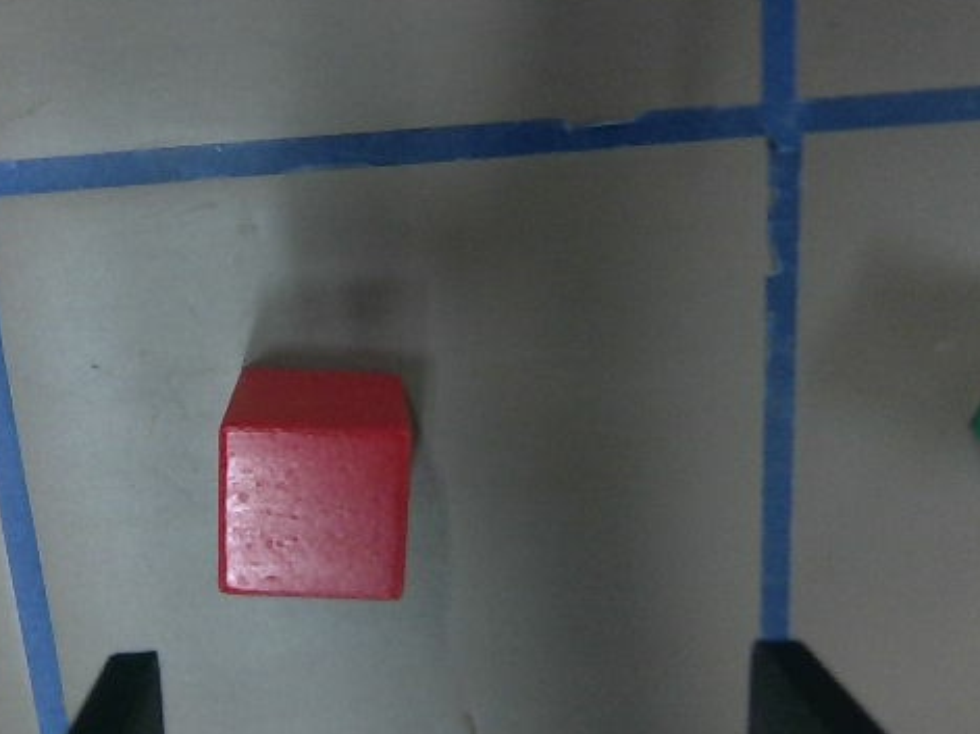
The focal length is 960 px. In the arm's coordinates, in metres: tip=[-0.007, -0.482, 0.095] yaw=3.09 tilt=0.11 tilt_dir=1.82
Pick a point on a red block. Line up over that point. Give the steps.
Red block: at (317, 510)
Spot straight below the gripper: (414, 477)
Offset right in the picture ≈ -0.025 m
Offset up in the picture ≈ -0.007 m
Picture right, in the arm's axes = (cos(yaw), sin(yaw)) = (cos(3.09), sin(3.09)) = (-0.999, 0.052)
Picture up, in the arm's axes = (-sin(yaw), cos(yaw)) = (-0.052, -0.999)
Move = offset right · picture right + offset up · picture up = -0.025 · (-0.999, 0.052) + (-0.007) · (-0.052, -0.999) = (0.025, 0.006) m
New position = tip + move = (-0.007, -0.482) + (0.025, 0.006) = (0.018, -0.476) m
Length of the move = √(0.025² + 0.006²) = 0.026 m
Lined up to begin with (within 0.02 m)? 0.026 ≥ 0.02, so no
